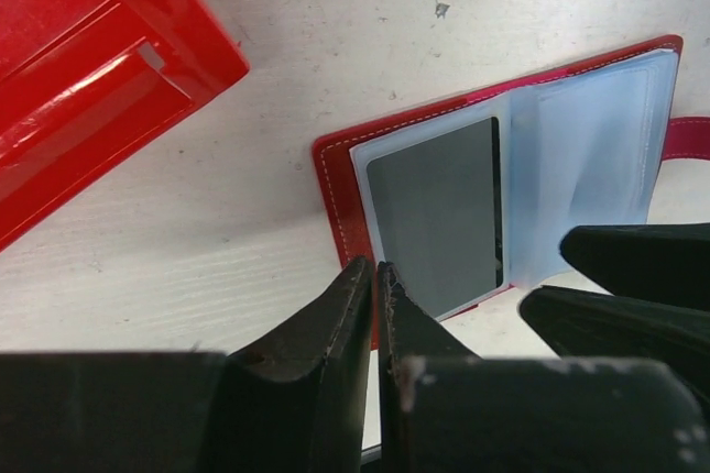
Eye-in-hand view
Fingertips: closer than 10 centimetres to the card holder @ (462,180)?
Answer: yes
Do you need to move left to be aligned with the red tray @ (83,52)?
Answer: yes
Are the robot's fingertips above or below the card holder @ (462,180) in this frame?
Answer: below
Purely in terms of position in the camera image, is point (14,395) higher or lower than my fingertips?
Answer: lower
